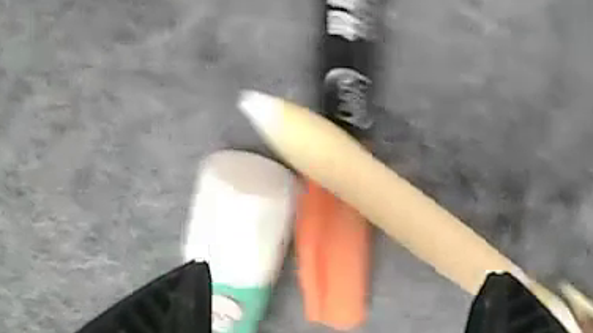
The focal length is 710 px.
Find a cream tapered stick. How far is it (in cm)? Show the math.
Position in the image: (306, 138)
Edge pixels: (453, 281), (483, 238)
Span in pixels = √((483 - 453)² + (281 - 238)²) = 52 px
Real span ≈ 1.1 cm
Depth = focal length × real span / span in pixels = 710 × 1.1 / 52 = 15.0 cm
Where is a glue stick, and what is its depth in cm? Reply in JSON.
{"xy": [238, 224], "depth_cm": 14.6}
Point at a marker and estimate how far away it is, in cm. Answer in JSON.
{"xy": [333, 232], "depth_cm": 15.8}
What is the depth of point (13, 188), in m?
0.16
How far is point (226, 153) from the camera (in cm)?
15.2
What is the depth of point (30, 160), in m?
0.15
